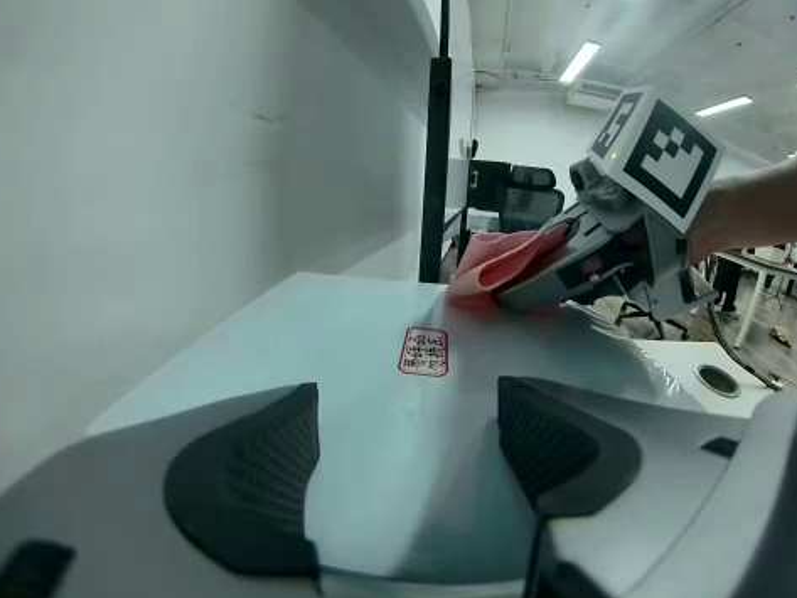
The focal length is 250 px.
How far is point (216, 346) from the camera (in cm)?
11.6
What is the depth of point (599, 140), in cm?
15.6
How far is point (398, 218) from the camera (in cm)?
118.4
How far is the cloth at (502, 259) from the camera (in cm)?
19.3
